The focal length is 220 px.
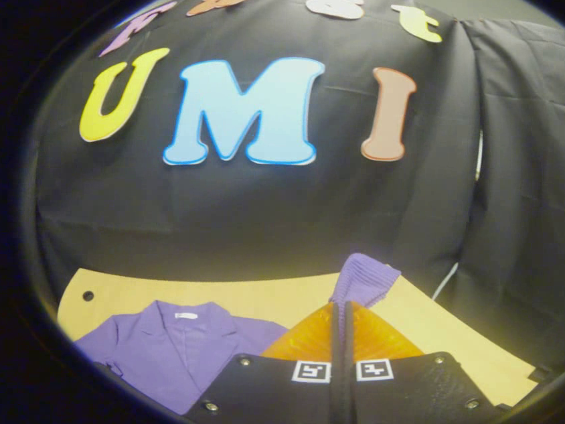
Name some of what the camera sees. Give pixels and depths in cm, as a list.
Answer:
- worktop (446, 339): 27.7 cm

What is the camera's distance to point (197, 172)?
0.45m

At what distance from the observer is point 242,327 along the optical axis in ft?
1.25

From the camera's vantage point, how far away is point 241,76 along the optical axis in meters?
0.38

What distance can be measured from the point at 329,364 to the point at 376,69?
1.982 feet

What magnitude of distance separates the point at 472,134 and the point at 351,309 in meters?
0.69

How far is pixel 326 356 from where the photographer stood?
0.07 meters

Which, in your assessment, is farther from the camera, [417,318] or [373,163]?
[373,163]

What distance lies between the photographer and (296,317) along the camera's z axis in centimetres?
42.0

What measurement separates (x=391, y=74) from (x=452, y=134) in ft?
0.90

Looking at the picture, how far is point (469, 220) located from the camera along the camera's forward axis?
1.637 ft

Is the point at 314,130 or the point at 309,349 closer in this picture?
the point at 309,349

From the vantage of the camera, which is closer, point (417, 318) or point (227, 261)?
point (417, 318)

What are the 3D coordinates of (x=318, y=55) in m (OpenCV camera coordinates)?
(0.049, -0.409, 0.369)

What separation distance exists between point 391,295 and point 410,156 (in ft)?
1.43

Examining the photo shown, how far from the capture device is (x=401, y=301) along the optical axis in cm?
43.8

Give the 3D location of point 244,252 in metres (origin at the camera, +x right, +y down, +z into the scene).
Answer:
(-0.099, 0.111, 0.523)

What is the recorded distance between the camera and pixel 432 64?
38.4cm
